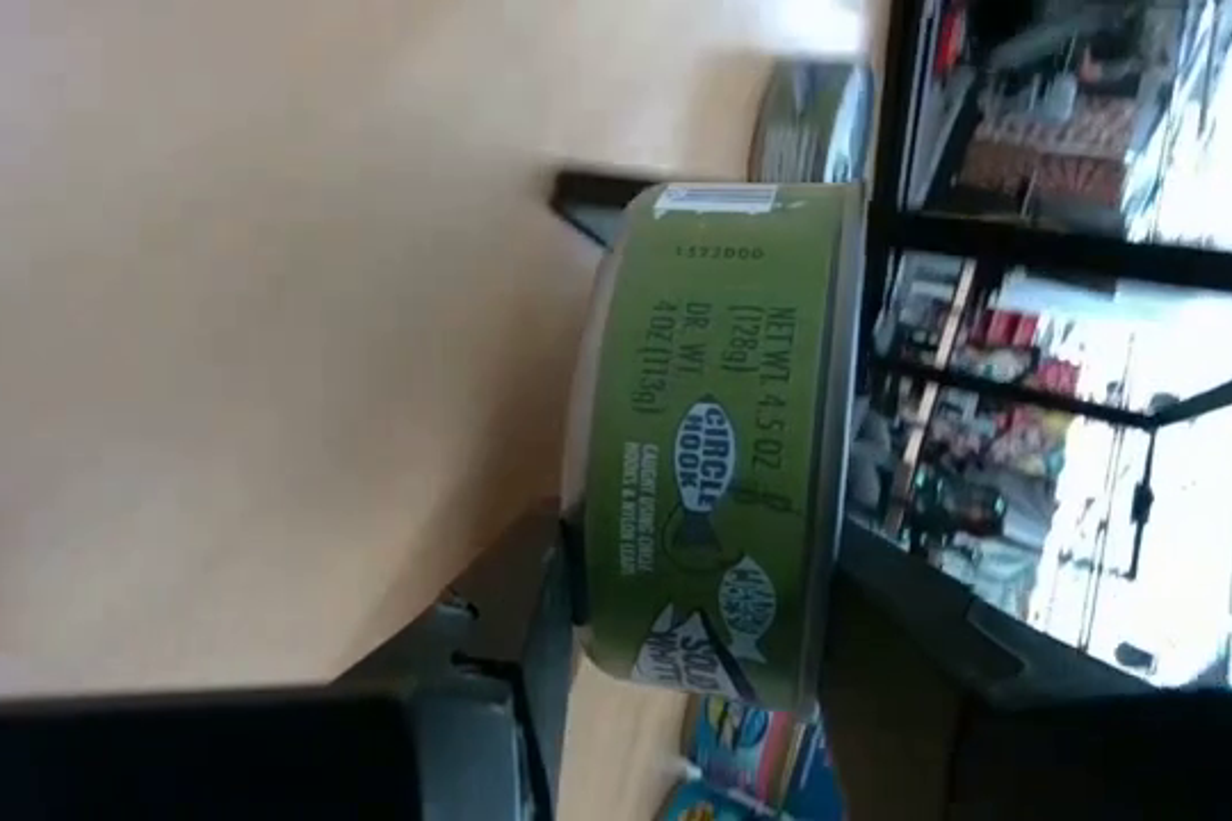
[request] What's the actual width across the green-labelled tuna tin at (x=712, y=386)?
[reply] 33 millimetres
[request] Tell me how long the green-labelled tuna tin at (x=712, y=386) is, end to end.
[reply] 66 millimetres
